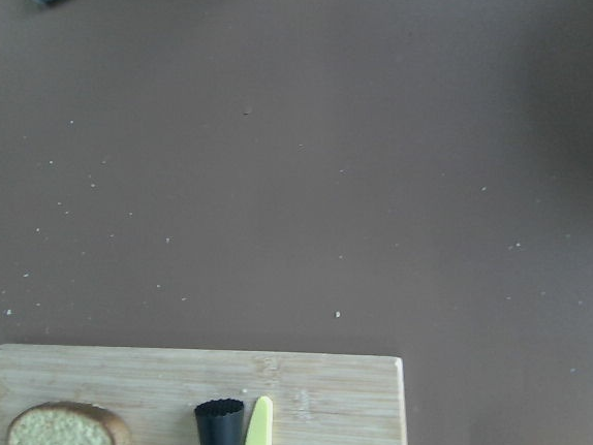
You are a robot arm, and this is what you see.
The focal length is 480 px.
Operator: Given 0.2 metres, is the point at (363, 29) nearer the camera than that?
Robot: No
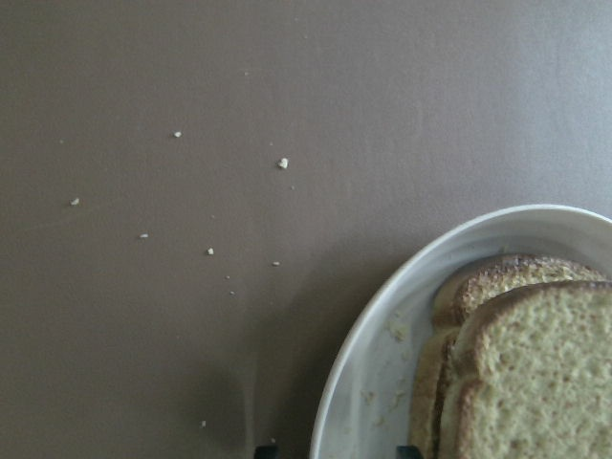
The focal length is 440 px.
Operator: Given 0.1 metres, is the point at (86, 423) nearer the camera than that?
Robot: No
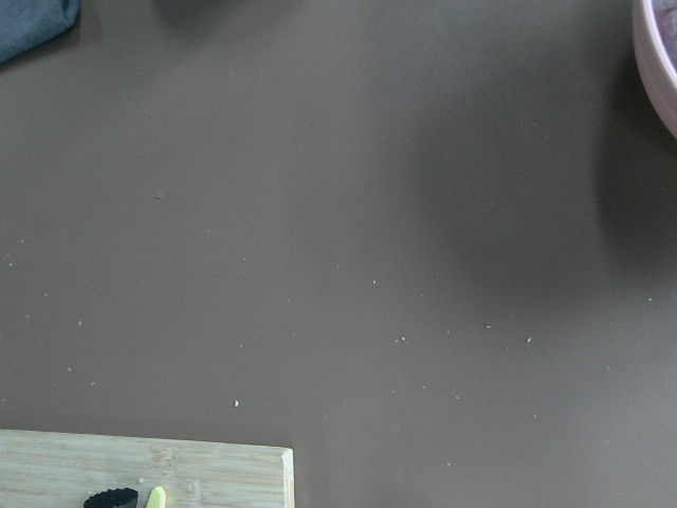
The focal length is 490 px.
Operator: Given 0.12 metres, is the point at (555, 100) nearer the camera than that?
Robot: No
